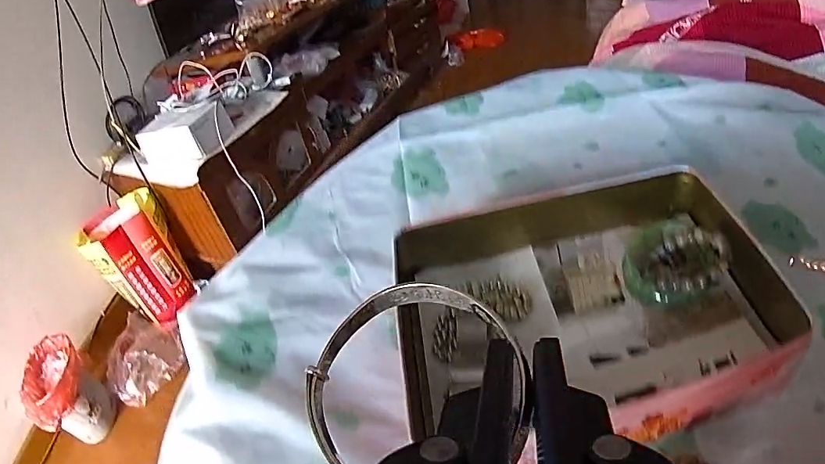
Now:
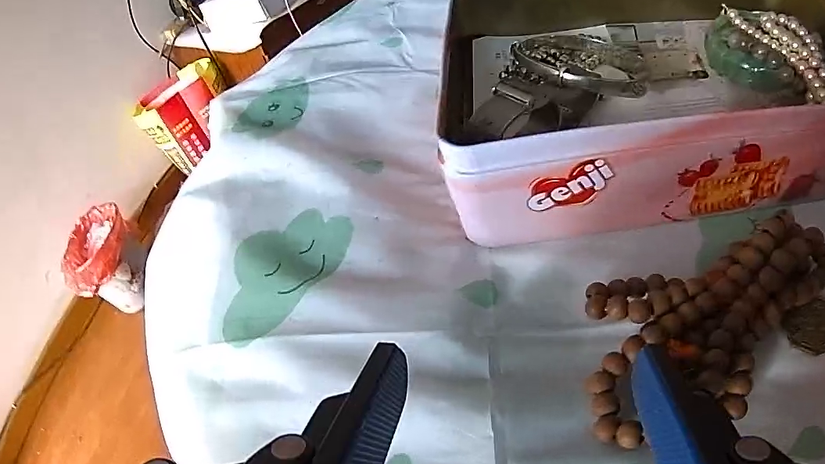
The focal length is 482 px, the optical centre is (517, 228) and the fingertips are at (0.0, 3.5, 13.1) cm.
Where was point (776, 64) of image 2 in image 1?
[684, 288]
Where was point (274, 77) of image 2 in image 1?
[239, 304]
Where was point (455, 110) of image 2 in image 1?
[417, 395]
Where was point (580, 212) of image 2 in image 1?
out of view
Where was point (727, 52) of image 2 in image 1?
[642, 284]
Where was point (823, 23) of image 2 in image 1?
[728, 229]
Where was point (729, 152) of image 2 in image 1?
[638, 420]
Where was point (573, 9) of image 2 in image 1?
[502, 234]
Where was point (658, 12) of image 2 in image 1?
[578, 226]
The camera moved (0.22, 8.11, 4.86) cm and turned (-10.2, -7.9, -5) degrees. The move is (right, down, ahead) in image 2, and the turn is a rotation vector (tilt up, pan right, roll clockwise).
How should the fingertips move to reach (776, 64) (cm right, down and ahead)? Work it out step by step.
In image 1: (684, 288)
Lens distortion: too large to triangulate
Estimated depth ~ 19.9 cm
Right of the camera ~ 12.5 cm
Down from the camera ~ -7.9 cm
Offset = (right, down, depth) - fingertips = (12.5, -7.9, 19.9) - (0.0, 3.5, 13.1) = (12.5, -11.4, 6.8) cm
Between the fingers? no
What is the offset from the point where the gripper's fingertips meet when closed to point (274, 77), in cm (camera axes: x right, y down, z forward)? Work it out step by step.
In image 1: (239, 304)
Lens distortion: too large to triangulate
Estimated depth ~ 27.4 cm
Right of the camera ~ -15.8 cm
Down from the camera ~ -9.8 cm
Offset = (right, down, depth) - fingertips = (-15.8, -9.8, 27.4) - (0.0, 3.5, 13.1) = (-15.8, -13.3, 14.3) cm
Between the fingers? no
